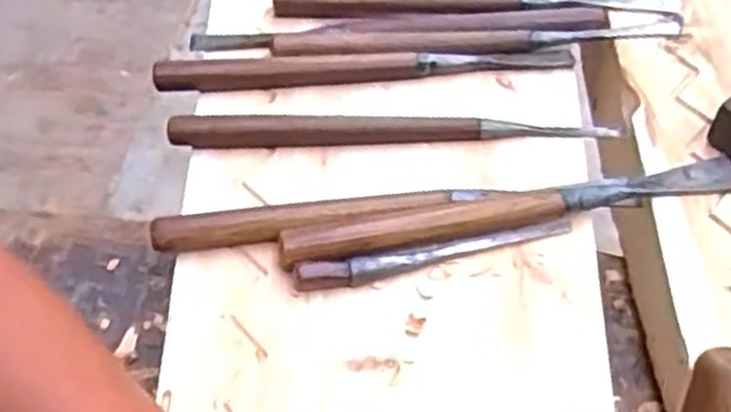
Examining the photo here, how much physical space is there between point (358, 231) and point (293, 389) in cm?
8.3

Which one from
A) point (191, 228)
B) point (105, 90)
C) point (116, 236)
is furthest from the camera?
point (105, 90)

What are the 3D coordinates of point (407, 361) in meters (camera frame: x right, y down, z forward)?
(0.020, 0.072, 0.389)

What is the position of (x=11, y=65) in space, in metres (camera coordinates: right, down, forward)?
(-0.587, -0.233, 1.441)

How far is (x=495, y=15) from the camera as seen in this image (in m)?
0.529

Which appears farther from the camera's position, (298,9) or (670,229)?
(298,9)

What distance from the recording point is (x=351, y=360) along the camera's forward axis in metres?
0.390

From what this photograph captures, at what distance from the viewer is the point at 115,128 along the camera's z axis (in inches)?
51.23

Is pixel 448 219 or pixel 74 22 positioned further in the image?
pixel 74 22

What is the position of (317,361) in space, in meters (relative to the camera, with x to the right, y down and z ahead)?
(-0.022, 0.072, 0.391)

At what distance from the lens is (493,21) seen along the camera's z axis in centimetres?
52.8

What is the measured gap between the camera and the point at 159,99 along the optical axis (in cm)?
132.2

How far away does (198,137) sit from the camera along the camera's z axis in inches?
18.47

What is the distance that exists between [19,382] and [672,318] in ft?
1.017

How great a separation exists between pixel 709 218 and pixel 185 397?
0.922 ft

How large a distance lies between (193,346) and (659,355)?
23.9 centimetres

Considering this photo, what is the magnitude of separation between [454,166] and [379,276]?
105 millimetres

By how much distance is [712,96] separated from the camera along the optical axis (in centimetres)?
48.5

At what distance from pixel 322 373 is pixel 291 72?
0.196 meters

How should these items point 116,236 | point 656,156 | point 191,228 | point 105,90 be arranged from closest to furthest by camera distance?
point 191,228 < point 656,156 < point 116,236 < point 105,90

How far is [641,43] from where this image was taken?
526 mm

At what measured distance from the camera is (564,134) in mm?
490
